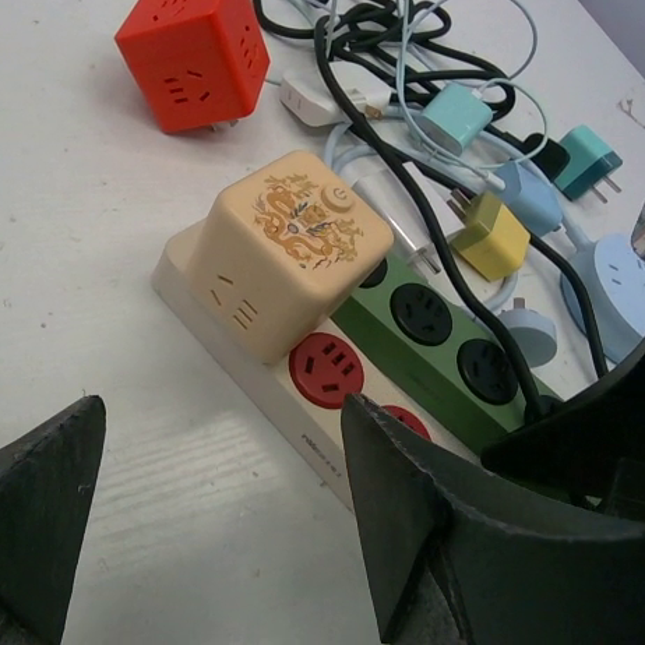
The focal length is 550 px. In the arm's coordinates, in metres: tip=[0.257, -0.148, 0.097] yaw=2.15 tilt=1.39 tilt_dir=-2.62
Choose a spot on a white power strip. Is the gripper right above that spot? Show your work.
White power strip: at (312, 429)
Going straight down, the gripper lands at: (162, 483)
Gap right in the picture ~ 0.059 m
Gap up in the picture ~ 0.023 m
Picture right, in the arm's axes = (cos(yaw), sin(yaw)) = (cos(2.15), sin(2.15)) = (-0.547, 0.837)
Picture up, in the arm's axes = (-sin(yaw), cos(yaw)) = (-0.837, -0.547)
Move = gap right * picture right + gap up * picture up = 0.059 * (-0.547, 0.837) + 0.023 * (-0.837, -0.547) = (-0.052, 0.037) m
New position = tip + move = (0.257, -0.148) + (-0.052, 0.037) = (0.205, -0.111) m
Distance to move = sqrt((-0.052)**2 + 0.037**2) = 0.064 m
Lined up (within 0.02 m)? 0.064 >= 0.02, so no
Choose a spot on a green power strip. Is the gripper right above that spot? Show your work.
Green power strip: at (420, 338)
Going straight down, the gripper lands at: (162, 483)
Gap right in the picture ~ 0.119 m
Gap up in the picture ~ 0.075 m
Picture right, in the arm's axes = (cos(yaw), sin(yaw)) = (cos(2.15), sin(2.15)) = (-0.547, 0.837)
Picture up, in the arm's axes = (-sin(yaw), cos(yaw)) = (-0.837, -0.547)
Move = gap right * picture right + gap up * picture up = 0.119 * (-0.547, 0.837) + 0.075 * (-0.837, -0.547) = (-0.128, 0.059) m
New position = tip + move = (0.257, -0.148) + (-0.128, 0.059) = (0.129, -0.089) m
Distance to move = sqrt((-0.128)**2 + 0.059**2) = 0.141 m
Lined up (within 0.02 m)? 0.141 >= 0.02, so no
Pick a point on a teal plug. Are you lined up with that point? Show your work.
Teal plug: at (595, 159)
Going straight down, the gripper lands at: (162, 483)
Gap right in the picture ~ 0.308 m
Gap up in the picture ~ 0.260 m
Picture right, in the arm's axes = (cos(yaw), sin(yaw)) = (cos(2.15), sin(2.15)) = (-0.547, 0.837)
Picture up, in the arm's axes = (-sin(yaw), cos(yaw)) = (-0.837, -0.547)
Move = gap right * picture right + gap up * picture up = 0.308 * (-0.547, 0.837) + 0.260 * (-0.837, -0.547) = (-0.386, 0.116) m
New position = tip + move = (0.257, -0.148) + (-0.386, 0.116) = (-0.129, -0.032) m
Distance to move = sqrt((-0.386)**2 + 0.116**2) = 0.403 m
Lined up (within 0.02 m)? 0.403 >= 0.02, so no
